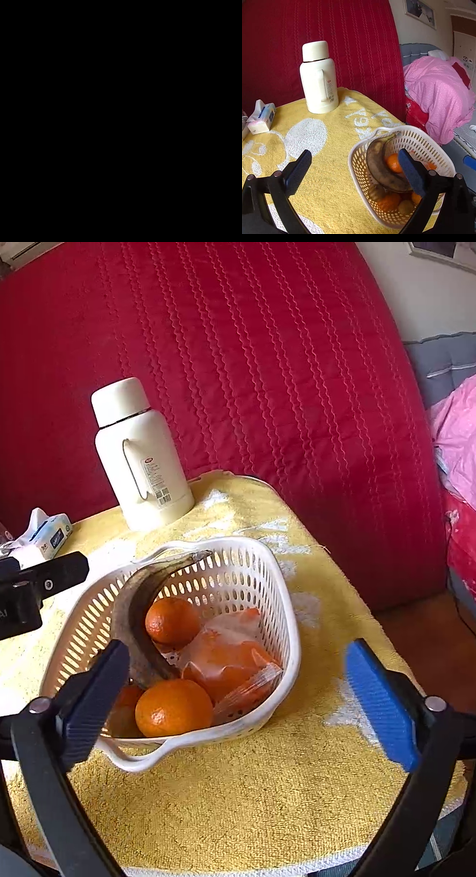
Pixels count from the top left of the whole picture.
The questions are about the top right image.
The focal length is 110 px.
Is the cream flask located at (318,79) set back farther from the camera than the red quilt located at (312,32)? No.
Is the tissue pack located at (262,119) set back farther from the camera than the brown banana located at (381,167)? Yes.
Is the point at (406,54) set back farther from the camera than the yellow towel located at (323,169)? Yes.
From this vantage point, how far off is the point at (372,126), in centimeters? 31.8
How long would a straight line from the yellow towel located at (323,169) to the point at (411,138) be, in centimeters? 20.3
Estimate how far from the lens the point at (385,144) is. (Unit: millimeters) 186
